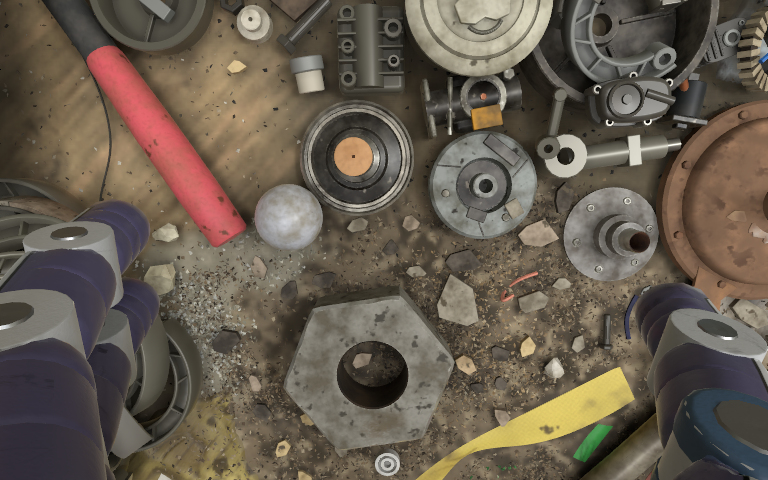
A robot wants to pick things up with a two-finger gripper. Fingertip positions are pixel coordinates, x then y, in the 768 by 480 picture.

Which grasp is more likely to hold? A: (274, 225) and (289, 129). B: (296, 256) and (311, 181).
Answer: B

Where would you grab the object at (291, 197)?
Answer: [[273, 175], [308, 257]]

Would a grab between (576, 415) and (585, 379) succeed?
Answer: No

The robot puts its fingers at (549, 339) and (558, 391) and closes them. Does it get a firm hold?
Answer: Yes

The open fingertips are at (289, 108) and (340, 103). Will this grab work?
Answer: No

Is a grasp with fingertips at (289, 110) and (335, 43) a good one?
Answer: Yes

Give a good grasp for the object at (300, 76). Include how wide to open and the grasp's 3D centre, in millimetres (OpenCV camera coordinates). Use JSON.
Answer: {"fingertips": [[284, 82], [337, 74]], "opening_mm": 50, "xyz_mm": [-68, -150, 430]}

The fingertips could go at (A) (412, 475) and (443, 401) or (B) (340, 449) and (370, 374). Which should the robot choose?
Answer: B

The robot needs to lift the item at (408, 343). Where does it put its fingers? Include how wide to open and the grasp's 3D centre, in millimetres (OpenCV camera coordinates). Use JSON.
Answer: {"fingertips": [[282, 353], [355, 360]], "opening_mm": 73, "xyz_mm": [-65, 116, 459]}

